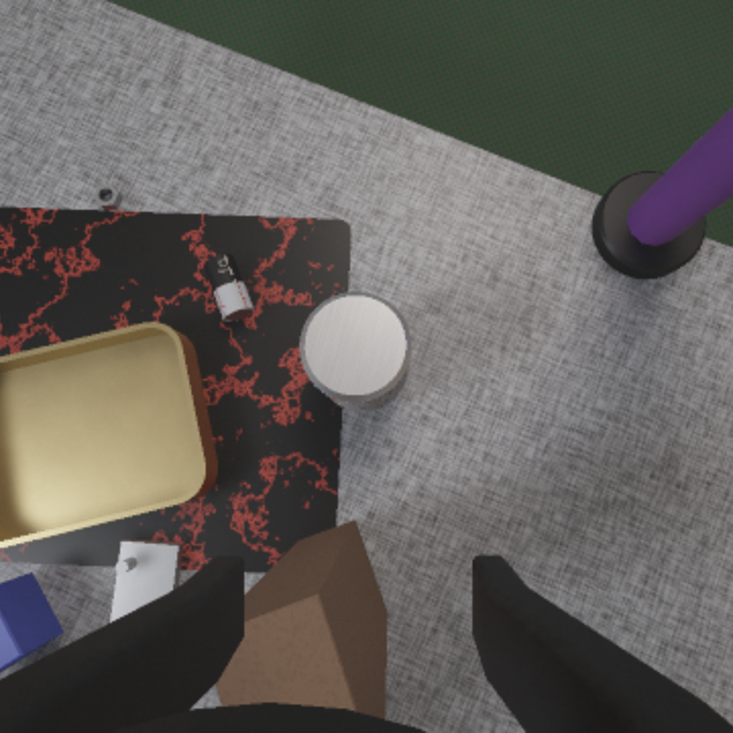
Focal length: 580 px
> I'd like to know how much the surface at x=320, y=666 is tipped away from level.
0°.
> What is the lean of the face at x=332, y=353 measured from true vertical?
90°.
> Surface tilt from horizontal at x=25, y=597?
90°.
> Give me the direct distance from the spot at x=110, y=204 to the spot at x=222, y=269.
12.2 centimetres.
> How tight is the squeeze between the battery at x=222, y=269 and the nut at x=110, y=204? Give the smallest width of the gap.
9.9 centimetres.
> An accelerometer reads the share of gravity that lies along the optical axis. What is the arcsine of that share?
82°.
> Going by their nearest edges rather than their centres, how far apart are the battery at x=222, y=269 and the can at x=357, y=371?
6.5 centimetres.
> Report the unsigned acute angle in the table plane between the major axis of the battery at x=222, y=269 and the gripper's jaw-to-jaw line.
68°.
